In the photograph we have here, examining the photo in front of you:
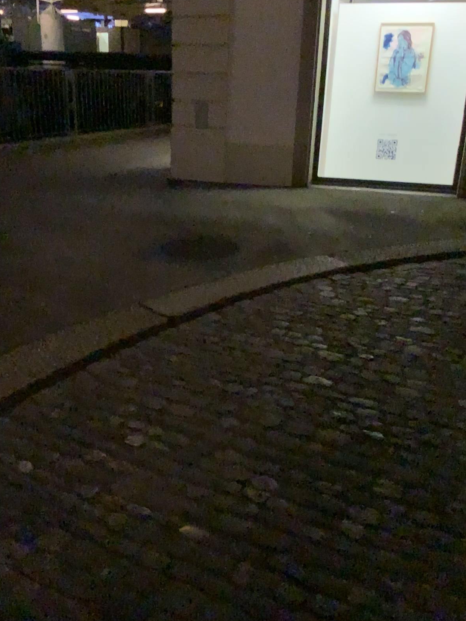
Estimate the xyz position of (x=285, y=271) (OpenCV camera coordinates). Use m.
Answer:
(0.36, -0.27, 4.21)

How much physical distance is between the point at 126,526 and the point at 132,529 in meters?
0.03

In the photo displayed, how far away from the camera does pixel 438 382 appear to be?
2761 millimetres

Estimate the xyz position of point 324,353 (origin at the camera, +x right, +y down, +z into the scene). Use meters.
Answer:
(0.45, 0.21, 3.07)

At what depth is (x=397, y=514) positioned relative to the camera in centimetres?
196

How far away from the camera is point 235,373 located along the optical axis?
2.88 meters

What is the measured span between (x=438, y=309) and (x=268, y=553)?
217 cm

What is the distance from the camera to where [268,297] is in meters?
3.79

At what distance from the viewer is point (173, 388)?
276 centimetres

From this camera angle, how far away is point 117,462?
2.25m

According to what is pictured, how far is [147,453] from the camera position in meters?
2.30

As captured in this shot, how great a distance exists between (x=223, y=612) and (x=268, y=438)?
2.77 ft

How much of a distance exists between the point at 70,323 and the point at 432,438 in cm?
193

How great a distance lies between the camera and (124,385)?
2779mm

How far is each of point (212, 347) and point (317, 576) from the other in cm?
157

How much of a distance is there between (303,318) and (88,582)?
2077 millimetres

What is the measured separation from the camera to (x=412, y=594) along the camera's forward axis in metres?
1.65

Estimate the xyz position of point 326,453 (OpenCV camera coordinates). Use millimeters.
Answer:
(344, 523, 2294)
